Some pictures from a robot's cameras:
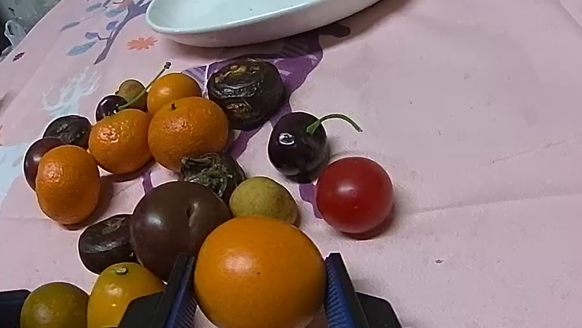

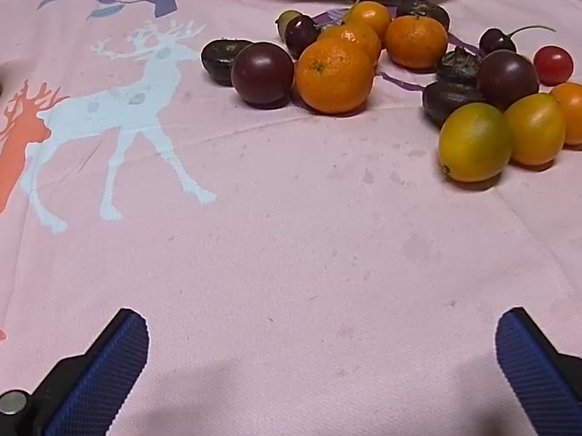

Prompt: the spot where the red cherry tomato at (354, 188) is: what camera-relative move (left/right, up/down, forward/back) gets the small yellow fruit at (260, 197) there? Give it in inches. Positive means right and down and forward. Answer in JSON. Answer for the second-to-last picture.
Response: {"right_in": 1.3, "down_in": -0.2, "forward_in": -0.6}

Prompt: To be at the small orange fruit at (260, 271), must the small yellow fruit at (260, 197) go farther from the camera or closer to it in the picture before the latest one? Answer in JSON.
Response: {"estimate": "closer"}

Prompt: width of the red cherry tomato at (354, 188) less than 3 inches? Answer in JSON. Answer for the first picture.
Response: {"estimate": true}

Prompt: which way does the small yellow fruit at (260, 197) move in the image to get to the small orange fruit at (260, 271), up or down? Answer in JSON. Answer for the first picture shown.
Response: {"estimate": "down"}

